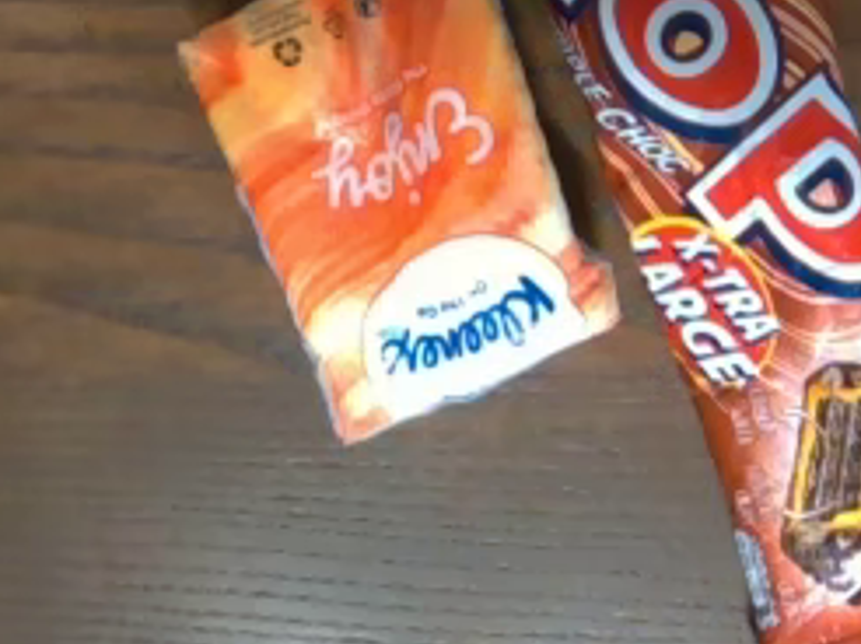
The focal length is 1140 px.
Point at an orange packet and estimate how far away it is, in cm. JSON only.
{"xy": [362, 89], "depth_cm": 18.3}
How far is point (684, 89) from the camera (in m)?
0.183
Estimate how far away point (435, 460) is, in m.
0.222
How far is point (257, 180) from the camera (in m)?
0.190
